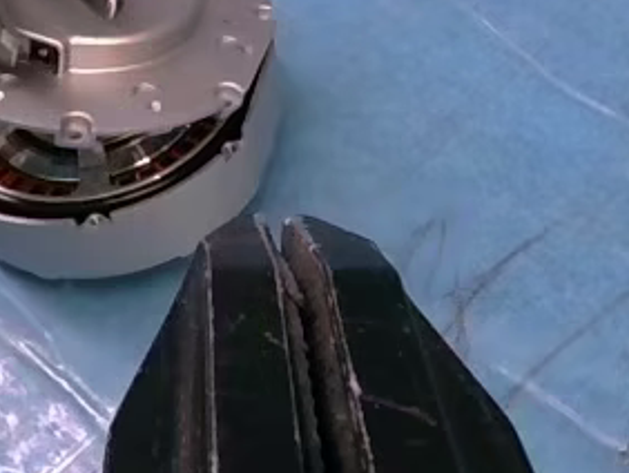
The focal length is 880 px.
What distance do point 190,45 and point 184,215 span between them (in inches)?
1.51

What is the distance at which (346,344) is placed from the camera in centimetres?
7.5

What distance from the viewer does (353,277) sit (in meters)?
0.08

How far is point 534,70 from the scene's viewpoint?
0.25 m

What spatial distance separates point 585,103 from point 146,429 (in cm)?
19.4

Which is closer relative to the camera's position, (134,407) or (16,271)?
(134,407)

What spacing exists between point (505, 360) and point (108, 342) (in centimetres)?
8.9

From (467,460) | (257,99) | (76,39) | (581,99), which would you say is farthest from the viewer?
(581,99)

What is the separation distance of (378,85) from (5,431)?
0.435 ft

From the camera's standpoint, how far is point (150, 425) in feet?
0.23

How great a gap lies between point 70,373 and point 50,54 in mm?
74

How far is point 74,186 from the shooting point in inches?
7.55

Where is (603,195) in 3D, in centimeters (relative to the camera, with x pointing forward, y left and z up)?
(22.4, -6.8, 1.0)

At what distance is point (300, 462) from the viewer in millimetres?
66

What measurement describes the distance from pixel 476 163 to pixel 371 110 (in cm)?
3.2

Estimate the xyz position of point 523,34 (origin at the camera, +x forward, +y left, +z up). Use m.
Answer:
(0.255, -0.058, 0.057)

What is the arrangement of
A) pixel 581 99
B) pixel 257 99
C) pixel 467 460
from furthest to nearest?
pixel 581 99, pixel 257 99, pixel 467 460

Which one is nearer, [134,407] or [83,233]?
[134,407]

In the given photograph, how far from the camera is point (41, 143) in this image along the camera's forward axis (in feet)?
0.64

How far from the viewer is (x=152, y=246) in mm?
203

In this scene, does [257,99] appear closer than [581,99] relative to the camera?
Yes

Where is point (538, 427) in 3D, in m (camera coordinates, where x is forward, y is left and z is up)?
(0.193, -0.044, -0.038)

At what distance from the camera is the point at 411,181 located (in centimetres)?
22.9
